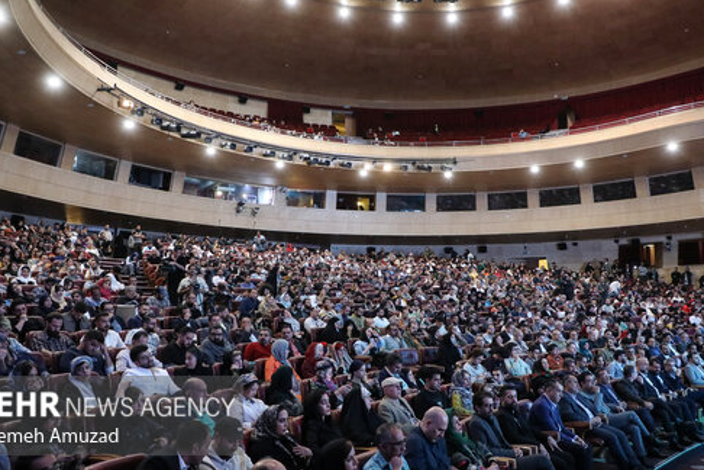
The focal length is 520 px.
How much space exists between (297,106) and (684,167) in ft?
43.9

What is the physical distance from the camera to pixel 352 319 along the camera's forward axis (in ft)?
24.7

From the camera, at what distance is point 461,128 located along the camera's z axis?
20.4 metres

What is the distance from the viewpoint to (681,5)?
566 inches

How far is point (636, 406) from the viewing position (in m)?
4.93

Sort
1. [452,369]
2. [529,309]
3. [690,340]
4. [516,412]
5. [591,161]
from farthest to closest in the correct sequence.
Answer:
[591,161], [529,309], [690,340], [452,369], [516,412]

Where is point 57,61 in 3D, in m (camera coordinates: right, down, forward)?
(-5.47, -3.21, 9.91)

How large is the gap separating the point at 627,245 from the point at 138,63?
17554mm

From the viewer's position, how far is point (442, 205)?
63.0 feet

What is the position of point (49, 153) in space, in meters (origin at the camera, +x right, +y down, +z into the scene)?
(-7.67, -2.08, 13.56)

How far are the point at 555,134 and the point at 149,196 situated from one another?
1289cm

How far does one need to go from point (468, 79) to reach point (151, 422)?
18591mm

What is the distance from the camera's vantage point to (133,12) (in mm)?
14915

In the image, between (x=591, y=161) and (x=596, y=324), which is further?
(x=591, y=161)

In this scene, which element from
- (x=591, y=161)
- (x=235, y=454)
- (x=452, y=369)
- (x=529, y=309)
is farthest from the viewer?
(x=591, y=161)

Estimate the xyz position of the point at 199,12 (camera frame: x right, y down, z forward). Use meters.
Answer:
(-4.37, -6.38, 15.19)

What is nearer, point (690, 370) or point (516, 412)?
point (516, 412)

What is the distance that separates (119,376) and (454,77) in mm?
17683

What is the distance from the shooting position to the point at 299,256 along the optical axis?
13.7 metres

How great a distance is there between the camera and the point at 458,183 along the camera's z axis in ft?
59.7

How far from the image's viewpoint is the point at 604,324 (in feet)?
30.2

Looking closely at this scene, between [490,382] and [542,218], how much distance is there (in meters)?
14.3

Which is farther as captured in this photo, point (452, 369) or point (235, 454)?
point (452, 369)
